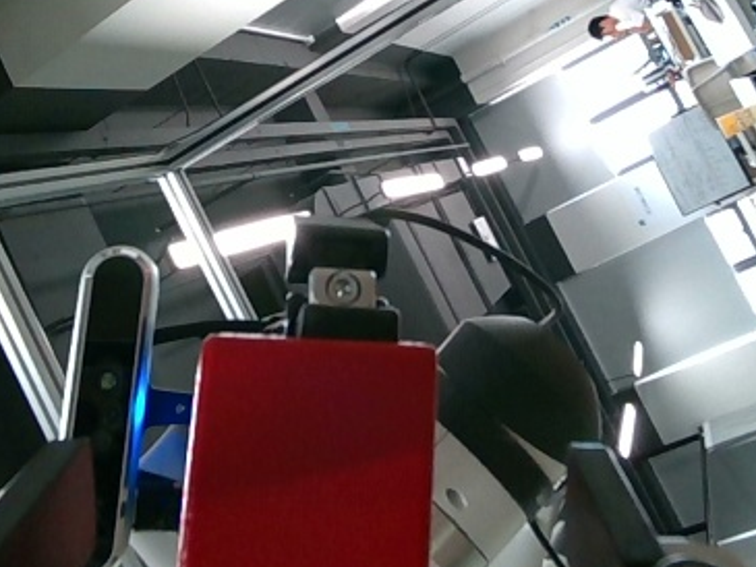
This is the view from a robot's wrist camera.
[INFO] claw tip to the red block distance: 0.013 m
